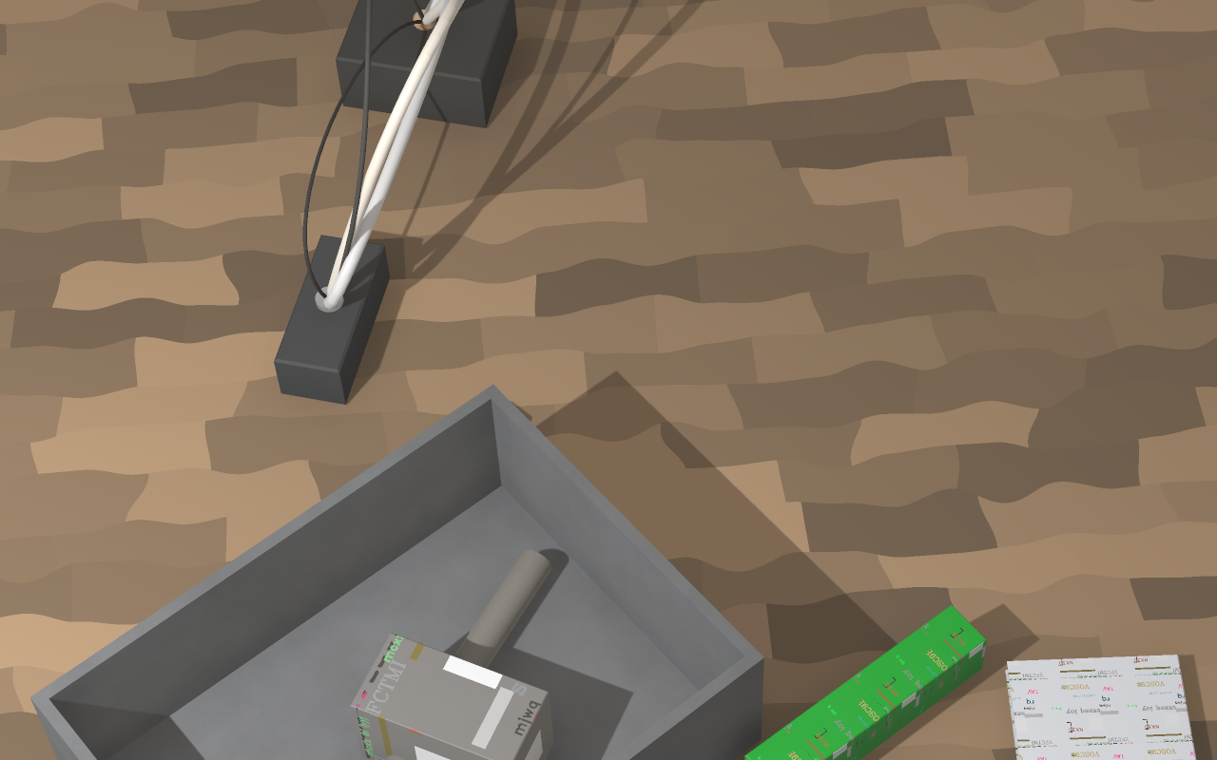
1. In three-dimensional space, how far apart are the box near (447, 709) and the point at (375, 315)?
around 0.41 m
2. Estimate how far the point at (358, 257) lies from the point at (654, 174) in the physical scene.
around 0.30 m
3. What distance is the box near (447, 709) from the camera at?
around 1.79 m
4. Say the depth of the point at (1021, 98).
around 2.21 m
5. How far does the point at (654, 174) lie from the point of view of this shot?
around 2.17 m
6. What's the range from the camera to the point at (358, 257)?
around 1.99 m
